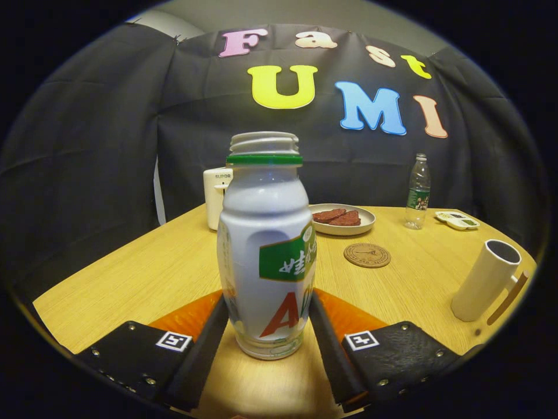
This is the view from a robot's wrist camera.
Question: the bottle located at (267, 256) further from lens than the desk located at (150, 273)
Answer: nope

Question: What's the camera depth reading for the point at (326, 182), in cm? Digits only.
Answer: 76.9

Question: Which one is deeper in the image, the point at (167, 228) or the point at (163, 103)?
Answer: point at (163, 103)

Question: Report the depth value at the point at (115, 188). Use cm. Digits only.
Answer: 54.4

